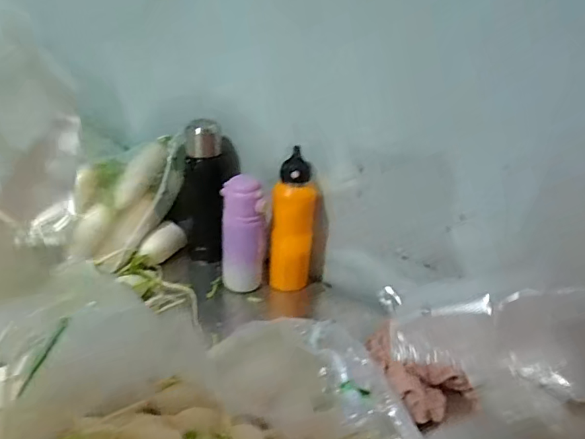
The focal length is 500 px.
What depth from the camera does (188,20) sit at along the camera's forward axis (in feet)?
2.875

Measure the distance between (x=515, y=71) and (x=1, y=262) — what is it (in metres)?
0.722

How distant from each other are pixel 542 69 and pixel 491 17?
0.356ft

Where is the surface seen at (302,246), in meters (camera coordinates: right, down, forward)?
(0.019, 0.050, 0.925)

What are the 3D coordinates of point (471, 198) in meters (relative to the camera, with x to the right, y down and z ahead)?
(0.269, -0.031, 0.755)

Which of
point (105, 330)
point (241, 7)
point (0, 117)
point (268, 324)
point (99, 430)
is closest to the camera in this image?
point (0, 117)

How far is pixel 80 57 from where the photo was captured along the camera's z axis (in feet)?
2.984

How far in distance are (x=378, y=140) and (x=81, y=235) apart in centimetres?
53.5

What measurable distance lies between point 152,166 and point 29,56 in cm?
65.0

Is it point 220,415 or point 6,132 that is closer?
point 6,132

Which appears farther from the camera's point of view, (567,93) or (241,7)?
(241,7)

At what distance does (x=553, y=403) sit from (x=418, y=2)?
58.5cm

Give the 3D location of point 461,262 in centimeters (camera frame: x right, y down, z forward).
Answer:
(27.4, 6.9, 81.3)

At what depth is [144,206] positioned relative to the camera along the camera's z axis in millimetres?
957

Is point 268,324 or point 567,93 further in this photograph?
point 268,324

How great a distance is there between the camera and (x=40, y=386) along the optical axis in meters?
0.526

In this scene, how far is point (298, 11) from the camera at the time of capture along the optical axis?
2.693 ft

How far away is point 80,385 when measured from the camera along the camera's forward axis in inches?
21.71

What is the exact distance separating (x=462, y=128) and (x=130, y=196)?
23.32 inches

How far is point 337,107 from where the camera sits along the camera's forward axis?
83.7 cm

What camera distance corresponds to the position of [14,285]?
2.320ft

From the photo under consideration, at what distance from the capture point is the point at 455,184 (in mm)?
763

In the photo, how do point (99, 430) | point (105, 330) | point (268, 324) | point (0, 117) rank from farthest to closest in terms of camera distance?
point (268, 324)
point (105, 330)
point (99, 430)
point (0, 117)
